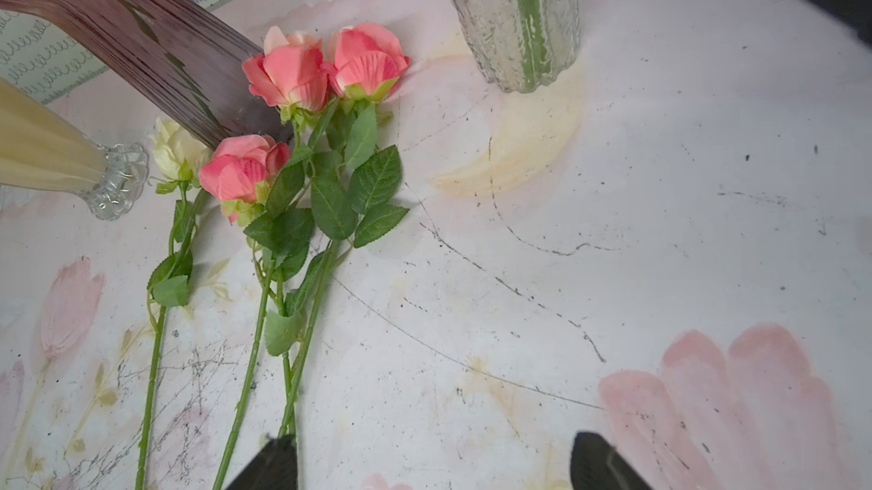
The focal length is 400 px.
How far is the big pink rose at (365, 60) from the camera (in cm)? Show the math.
Actual size: about 6.3 cm
Opposite edges: (344, 95), (386, 28)
Size in pixels = sqrt((386 - 344)^2 + (95 - 28)^2) = 79 px
Distance = focal length * actual size / size in pixels = 400 * 6.3 / 79 = 31.9 cm
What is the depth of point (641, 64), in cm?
27.7
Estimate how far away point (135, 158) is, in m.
0.480
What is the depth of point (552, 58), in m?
0.280
